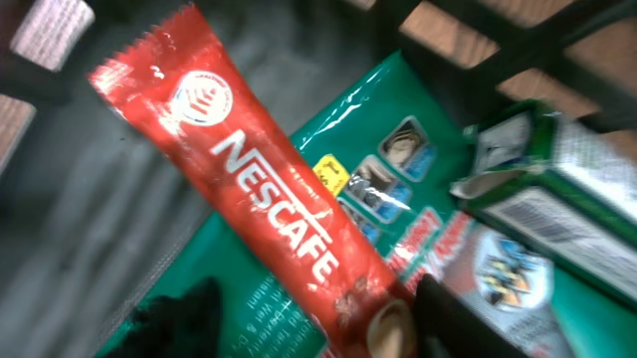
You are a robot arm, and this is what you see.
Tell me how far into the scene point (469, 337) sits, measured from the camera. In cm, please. 6.5 cm or so.
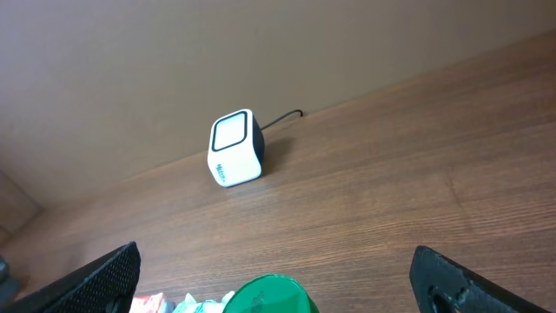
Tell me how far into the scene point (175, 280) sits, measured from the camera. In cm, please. 36.2 cm or so.
